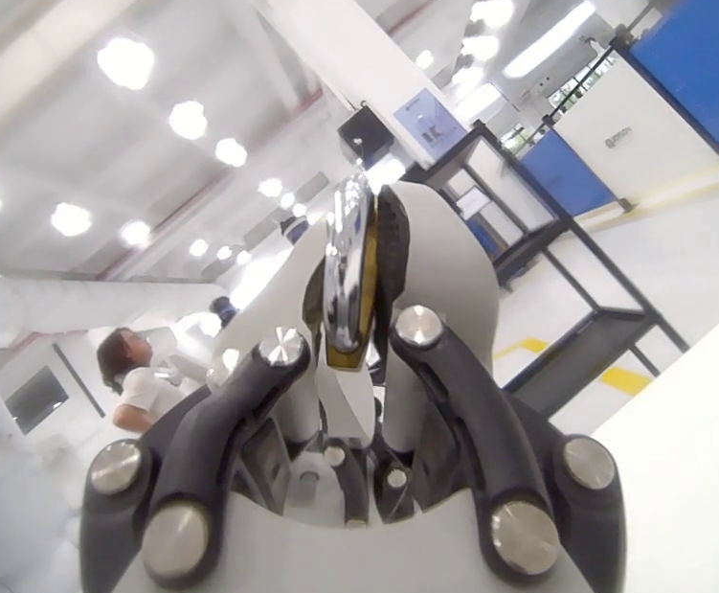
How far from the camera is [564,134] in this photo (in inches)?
148.78

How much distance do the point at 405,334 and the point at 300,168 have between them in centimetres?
583.9

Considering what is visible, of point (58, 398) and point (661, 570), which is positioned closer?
point (661, 570)

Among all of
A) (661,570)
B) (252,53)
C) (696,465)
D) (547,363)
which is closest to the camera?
(661,570)

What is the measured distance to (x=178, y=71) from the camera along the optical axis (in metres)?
3.353

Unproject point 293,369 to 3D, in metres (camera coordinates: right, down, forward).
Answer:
(-0.012, 0.013, 0.089)

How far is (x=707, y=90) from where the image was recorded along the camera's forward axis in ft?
7.756

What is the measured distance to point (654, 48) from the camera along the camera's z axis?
2422 millimetres

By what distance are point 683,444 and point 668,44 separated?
9.240ft

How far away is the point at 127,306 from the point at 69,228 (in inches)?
52.85

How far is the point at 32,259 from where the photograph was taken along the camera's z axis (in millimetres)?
4143

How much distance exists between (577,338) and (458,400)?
1514 millimetres

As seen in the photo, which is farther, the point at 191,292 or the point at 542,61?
the point at 191,292

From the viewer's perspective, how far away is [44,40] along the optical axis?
2358 mm

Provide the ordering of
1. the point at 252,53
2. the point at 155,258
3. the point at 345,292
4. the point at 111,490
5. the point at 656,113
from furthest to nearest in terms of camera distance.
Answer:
1. the point at 155,258
2. the point at 252,53
3. the point at 656,113
4. the point at 345,292
5. the point at 111,490

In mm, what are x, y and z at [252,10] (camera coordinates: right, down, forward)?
(-841, -2198, 3271)

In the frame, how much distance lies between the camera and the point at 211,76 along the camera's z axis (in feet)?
11.899

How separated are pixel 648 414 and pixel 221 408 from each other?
0.580 meters

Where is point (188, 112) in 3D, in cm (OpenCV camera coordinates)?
(-146.9, -155.0, 373.9)

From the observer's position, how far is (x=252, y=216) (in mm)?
5841

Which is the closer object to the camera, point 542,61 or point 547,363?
point 547,363

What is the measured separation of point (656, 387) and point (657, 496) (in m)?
0.176

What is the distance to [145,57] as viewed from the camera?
3.013m
